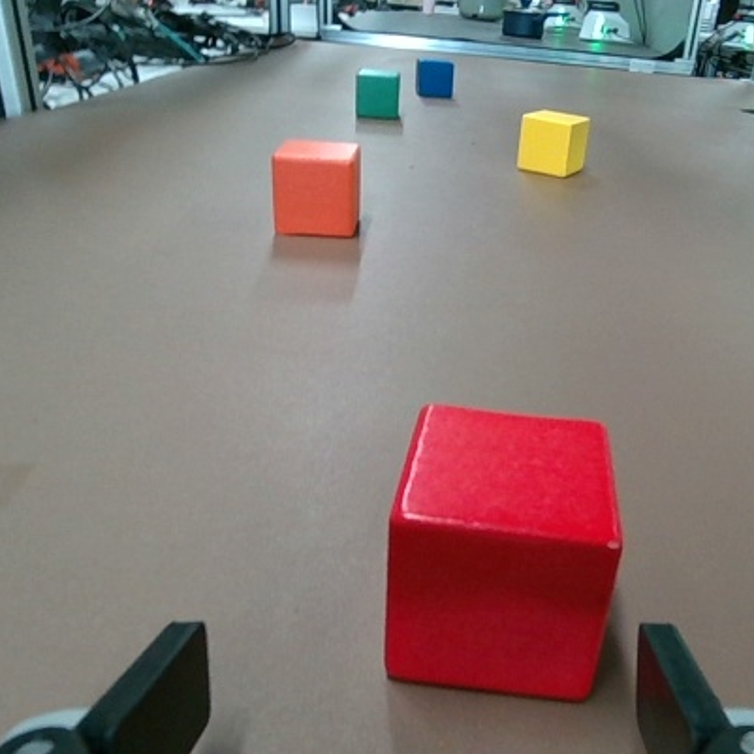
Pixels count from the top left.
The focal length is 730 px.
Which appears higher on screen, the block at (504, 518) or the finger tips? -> the block at (504, 518)
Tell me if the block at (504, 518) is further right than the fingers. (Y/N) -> Y
